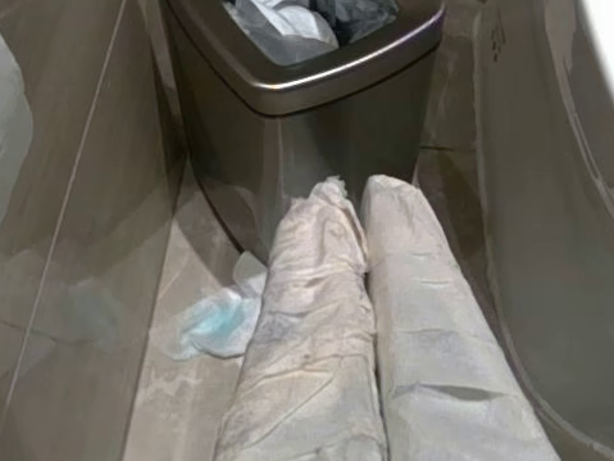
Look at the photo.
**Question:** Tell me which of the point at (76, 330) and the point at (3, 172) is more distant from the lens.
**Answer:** the point at (76, 330)

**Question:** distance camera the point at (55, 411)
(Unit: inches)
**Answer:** 23 in

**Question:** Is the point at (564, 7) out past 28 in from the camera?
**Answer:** no

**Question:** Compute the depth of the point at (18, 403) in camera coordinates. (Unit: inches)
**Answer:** 21 in

